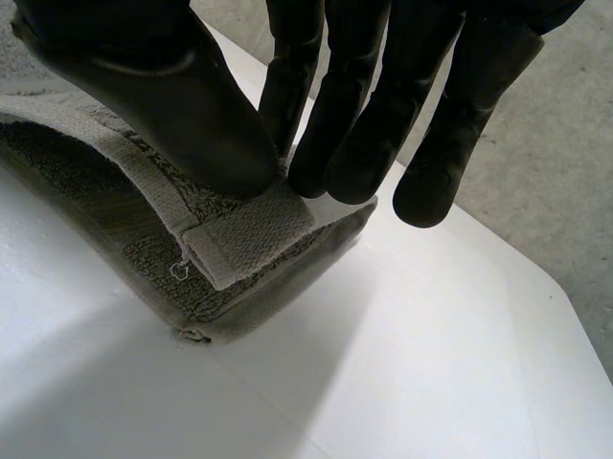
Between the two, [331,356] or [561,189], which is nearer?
[331,356]

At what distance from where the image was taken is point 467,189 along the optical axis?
23.97 inches

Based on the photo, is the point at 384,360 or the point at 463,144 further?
the point at 384,360

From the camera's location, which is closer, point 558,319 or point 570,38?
point 558,319

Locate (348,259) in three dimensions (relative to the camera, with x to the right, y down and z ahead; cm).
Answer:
(3.2, 2.3, 26.7)

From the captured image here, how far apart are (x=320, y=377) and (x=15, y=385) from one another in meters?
0.113

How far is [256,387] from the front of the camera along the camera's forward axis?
0.150 m

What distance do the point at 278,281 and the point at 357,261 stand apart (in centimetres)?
8.7

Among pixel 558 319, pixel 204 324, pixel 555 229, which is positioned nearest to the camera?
pixel 204 324

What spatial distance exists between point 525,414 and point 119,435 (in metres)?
0.245

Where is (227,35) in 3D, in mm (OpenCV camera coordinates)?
(-139, -350, 688)

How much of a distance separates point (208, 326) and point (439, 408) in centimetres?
13.2

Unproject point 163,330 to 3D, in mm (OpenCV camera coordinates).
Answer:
(-55, 41, 147)

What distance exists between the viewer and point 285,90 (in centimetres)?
14.4

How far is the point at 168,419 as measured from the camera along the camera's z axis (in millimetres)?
123

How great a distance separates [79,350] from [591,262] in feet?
2.241

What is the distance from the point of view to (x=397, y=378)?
200mm

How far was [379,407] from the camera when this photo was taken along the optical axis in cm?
17.7

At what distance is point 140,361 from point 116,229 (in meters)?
0.064

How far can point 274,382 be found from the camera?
0.156 meters

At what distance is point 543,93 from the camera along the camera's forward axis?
20.95 inches

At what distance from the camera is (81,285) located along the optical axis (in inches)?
5.62

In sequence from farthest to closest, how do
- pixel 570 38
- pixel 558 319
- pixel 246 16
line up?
pixel 246 16 > pixel 570 38 > pixel 558 319
